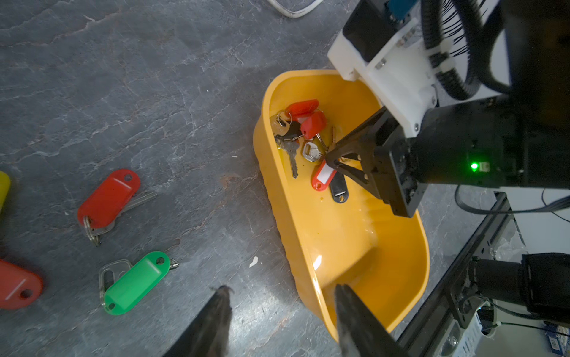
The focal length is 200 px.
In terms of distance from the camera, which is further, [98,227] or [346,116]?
[346,116]

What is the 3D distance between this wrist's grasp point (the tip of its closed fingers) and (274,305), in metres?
0.133

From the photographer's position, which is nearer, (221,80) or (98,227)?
(98,227)

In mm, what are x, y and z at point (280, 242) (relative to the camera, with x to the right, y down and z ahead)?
(-3, 64, 223)

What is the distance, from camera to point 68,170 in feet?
0.503

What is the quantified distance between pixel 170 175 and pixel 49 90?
10.4 centimetres

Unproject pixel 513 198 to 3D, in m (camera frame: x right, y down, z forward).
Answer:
(0.613, 0.046, 0.529)

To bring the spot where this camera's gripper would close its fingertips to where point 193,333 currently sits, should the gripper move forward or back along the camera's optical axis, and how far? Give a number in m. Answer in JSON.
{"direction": "back", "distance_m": 0.030}

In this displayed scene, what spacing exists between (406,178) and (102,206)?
0.238 metres

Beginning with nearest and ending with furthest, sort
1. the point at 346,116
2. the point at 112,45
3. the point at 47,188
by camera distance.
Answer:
the point at 47,188, the point at 112,45, the point at 346,116

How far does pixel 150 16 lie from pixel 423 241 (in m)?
0.372

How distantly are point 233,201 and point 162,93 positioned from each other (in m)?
0.120

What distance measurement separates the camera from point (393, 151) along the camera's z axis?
0.142 meters

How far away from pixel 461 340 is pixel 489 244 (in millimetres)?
222

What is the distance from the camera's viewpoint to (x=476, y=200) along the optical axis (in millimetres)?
464

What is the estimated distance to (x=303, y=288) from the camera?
0.641 ft

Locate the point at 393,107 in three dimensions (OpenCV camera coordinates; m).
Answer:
(0.080, -0.049, 0.145)

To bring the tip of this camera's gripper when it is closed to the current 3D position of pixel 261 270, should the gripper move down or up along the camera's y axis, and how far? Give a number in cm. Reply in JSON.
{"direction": "down", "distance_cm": 3.7}

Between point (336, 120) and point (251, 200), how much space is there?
15.7 cm

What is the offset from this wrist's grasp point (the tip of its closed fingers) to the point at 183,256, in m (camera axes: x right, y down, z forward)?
(-0.089, 0.013, 0.082)

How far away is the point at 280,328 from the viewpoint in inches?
8.08

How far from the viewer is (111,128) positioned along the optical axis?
17.0cm

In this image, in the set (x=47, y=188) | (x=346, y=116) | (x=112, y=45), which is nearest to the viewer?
(x=47, y=188)

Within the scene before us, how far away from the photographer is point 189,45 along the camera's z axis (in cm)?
21.4

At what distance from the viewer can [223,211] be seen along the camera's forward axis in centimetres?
20.0

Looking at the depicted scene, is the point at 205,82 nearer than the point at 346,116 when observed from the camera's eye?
Yes

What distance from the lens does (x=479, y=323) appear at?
37.5 centimetres
